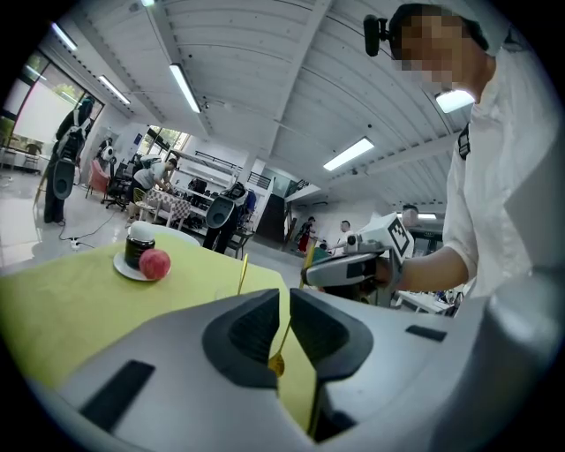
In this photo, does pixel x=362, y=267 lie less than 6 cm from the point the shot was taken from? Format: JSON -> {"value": false}
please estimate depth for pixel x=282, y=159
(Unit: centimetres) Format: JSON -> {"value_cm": 335.6}
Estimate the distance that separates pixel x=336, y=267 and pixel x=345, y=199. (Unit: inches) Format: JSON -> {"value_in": 173.9}
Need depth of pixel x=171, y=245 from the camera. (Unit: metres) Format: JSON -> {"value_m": 0.418}
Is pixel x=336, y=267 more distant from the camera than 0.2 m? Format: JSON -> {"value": false}
